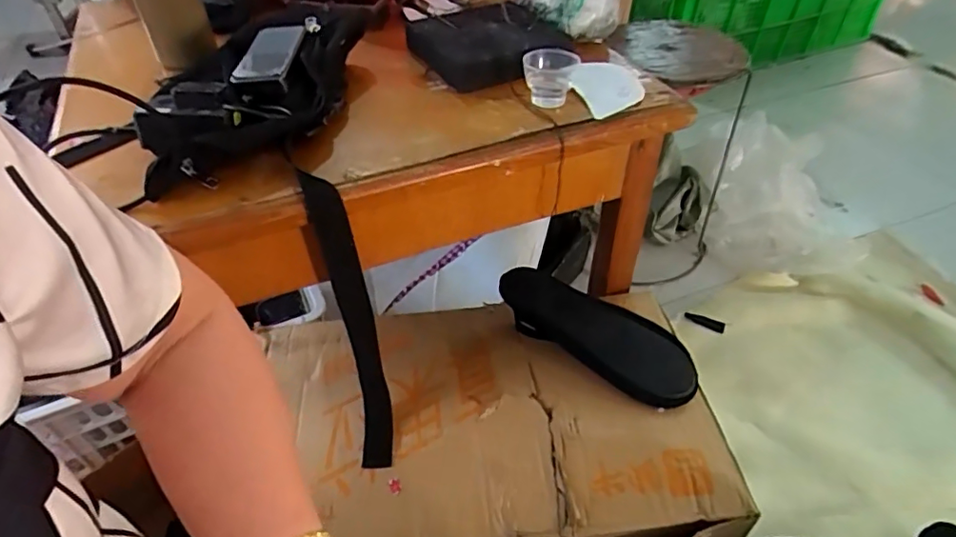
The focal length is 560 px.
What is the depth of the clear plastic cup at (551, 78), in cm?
56.3
